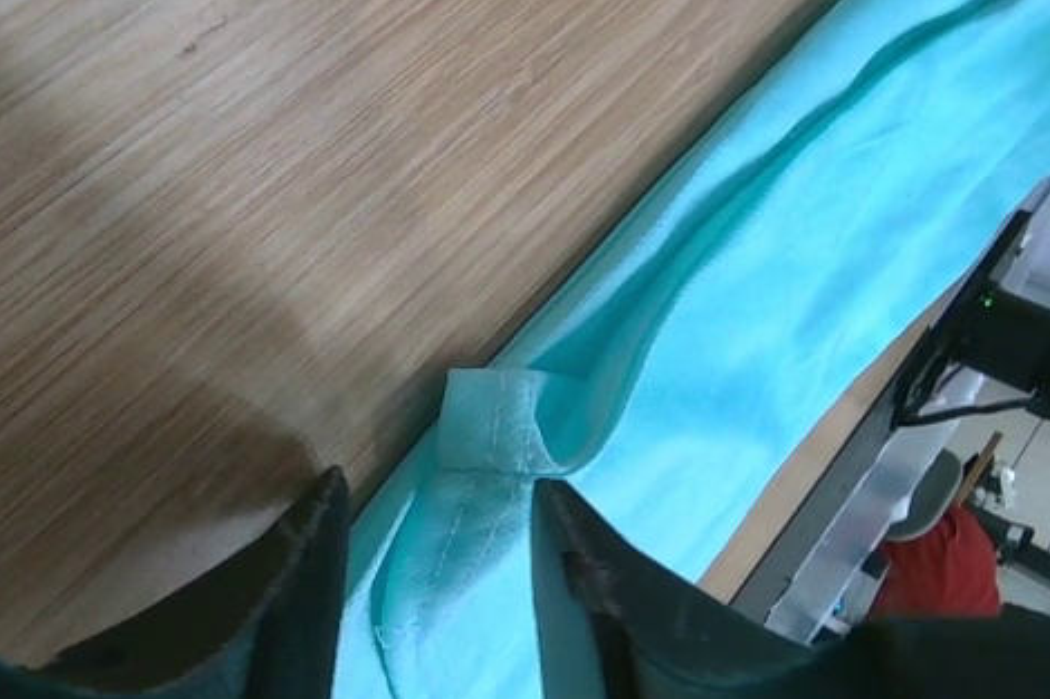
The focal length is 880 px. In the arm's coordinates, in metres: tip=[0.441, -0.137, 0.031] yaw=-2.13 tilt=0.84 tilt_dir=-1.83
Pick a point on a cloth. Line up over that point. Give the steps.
Cloth: pixel (999, 54)
Where the gripper would land: (375, 440)
Error right in the picture ~ 0.258 m
Error up in the picture ~ 0.018 m
Picture right, in the arm's axes = (cos(yaw), sin(yaw)) = (cos(-2.13), sin(-2.13)) = (-0.531, -0.848)
Picture up, in the arm's axes = (-sin(yaw), cos(yaw)) = (0.848, -0.531)
Move = error right * picture right + error up * picture up = 0.258 * (-0.531, -0.848) + 0.018 * (0.848, -0.531) = (-0.122, -0.228) m
Goal = tip + move = (0.441, -0.137) + (-0.122, -0.228) = (0.319, -0.365) m
Distance to move = sqrt((-0.122)**2 + (-0.228)**2) = 0.259 m
Lined up already (within 0.02 m)? 0.259 >= 0.02, so no
